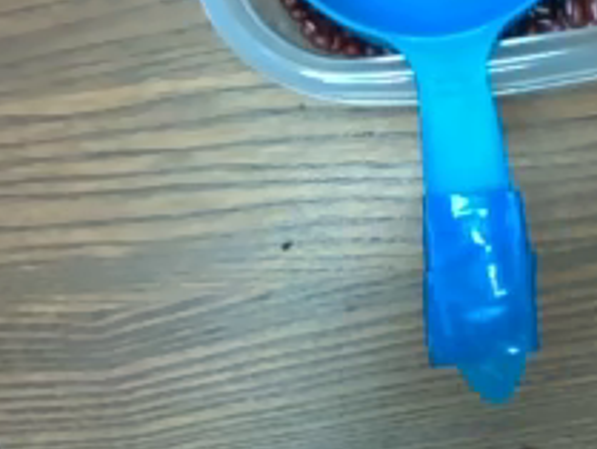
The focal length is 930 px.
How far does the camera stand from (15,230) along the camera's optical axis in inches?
12.70

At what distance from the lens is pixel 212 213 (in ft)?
1.019

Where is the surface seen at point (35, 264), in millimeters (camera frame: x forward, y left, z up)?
(322, 85, -13)

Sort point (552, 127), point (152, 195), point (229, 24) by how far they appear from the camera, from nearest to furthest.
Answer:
point (229, 24)
point (552, 127)
point (152, 195)

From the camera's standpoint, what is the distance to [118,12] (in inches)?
12.27

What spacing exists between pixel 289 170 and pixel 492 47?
100mm

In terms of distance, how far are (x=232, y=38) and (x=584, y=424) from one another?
0.167 metres

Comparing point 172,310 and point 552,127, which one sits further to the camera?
point 172,310

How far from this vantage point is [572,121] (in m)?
0.288

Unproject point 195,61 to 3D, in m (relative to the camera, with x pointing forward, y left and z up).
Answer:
(0.308, 0.033, 0.054)

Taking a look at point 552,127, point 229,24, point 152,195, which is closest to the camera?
point 229,24

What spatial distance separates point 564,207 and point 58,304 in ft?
0.555

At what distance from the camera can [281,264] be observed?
308 millimetres

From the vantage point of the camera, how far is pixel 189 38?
30.8 centimetres

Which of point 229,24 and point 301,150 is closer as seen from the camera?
point 229,24

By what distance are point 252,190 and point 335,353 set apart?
0.060 meters

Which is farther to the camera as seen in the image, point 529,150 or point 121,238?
point 121,238

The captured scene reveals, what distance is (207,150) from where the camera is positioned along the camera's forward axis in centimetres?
31.0

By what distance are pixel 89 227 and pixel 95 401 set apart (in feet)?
0.189

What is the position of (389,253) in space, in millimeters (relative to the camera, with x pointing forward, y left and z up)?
(301, -30, -9)

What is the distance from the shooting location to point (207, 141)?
0.309 metres

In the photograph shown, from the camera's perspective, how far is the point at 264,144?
1.005 ft

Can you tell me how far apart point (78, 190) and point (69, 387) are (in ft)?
0.214
